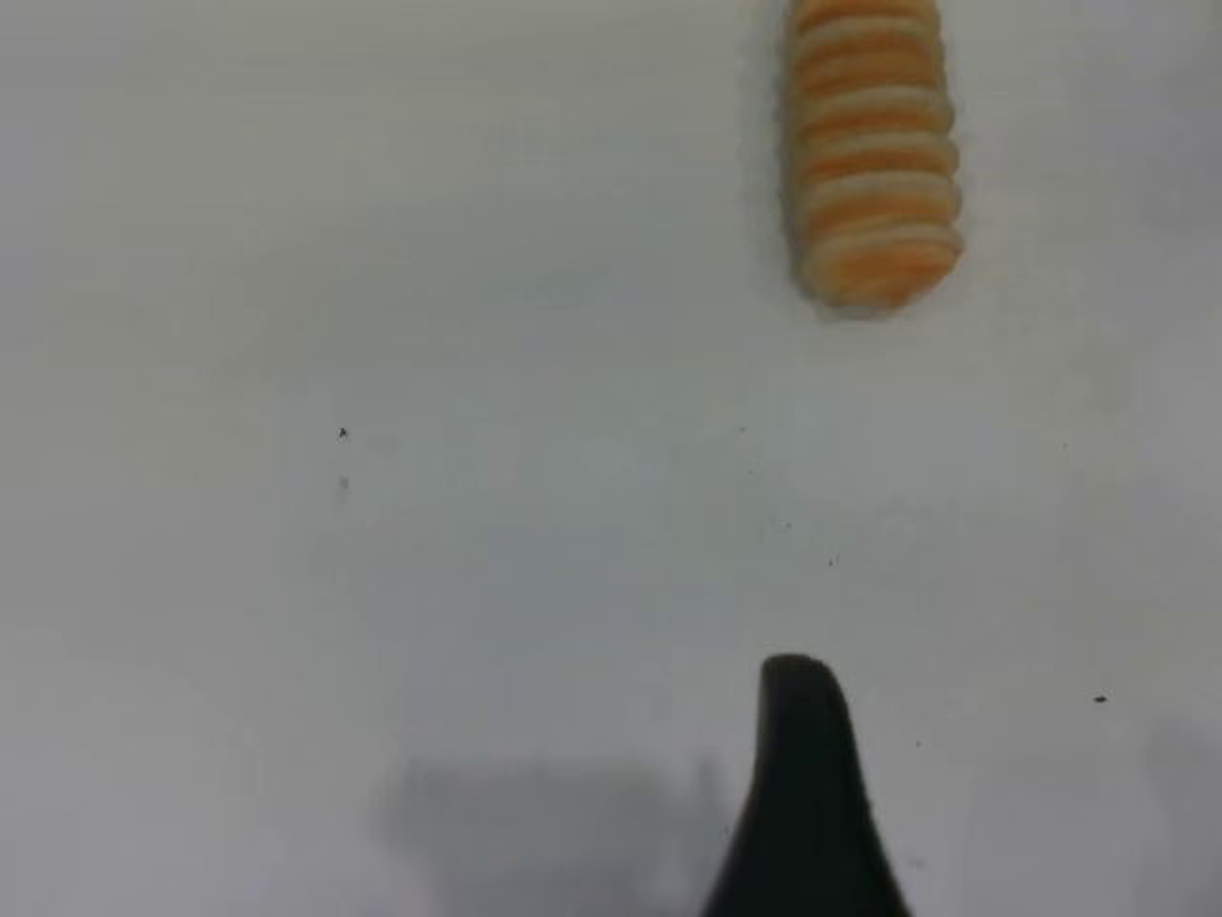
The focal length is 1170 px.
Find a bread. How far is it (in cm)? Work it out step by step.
Position in the image: (871, 157)
Edges: (787, 157), (957, 150)
Span in pixels = √((957 - 787)² + (157 - 150)²) = 170 px
Physical span ≈ 6.4 cm
Distance = focal length · physical span / span in pixels = 1170 · 6.4 / 170 = 44.0 cm
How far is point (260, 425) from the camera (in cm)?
45.0
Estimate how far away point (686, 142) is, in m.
0.483
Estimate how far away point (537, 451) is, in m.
0.449
